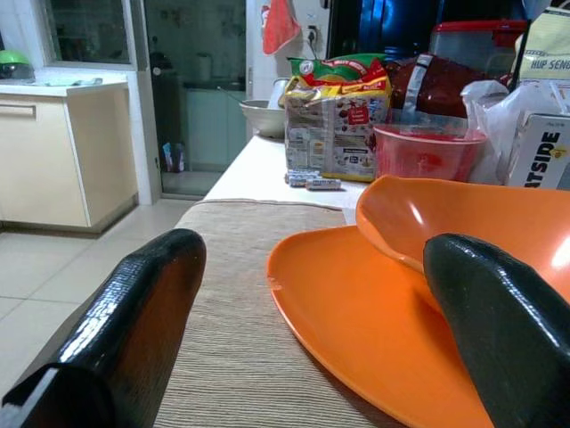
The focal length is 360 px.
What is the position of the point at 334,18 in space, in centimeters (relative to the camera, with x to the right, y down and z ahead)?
(8.2, -33.8, 62.2)

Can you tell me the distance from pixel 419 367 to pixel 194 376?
0.120 meters

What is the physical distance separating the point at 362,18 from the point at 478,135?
0.341 meters

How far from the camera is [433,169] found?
1.359 ft

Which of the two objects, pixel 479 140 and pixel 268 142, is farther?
pixel 268 142

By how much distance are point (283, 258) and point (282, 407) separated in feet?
0.384

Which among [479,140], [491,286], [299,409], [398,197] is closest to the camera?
[491,286]

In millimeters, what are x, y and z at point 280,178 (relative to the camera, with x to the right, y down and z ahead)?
(-9, -50, 523)

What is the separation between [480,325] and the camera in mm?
77

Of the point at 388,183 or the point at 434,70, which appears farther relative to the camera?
the point at 434,70

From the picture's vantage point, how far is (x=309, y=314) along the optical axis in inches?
8.81

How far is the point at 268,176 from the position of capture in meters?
0.528

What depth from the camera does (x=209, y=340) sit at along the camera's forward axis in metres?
0.213

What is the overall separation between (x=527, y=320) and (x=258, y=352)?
16.6cm

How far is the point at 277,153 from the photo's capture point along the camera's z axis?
656 millimetres

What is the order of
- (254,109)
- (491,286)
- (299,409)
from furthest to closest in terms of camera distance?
1. (254,109)
2. (299,409)
3. (491,286)

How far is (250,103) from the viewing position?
2.686 ft

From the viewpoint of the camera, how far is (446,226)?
30.7cm

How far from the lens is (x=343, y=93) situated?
1.654 ft

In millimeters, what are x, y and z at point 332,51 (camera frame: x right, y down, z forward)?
(81, -290, 643)

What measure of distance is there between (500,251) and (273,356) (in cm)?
15.4

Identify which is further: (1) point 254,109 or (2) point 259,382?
(1) point 254,109

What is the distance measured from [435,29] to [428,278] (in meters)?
0.595
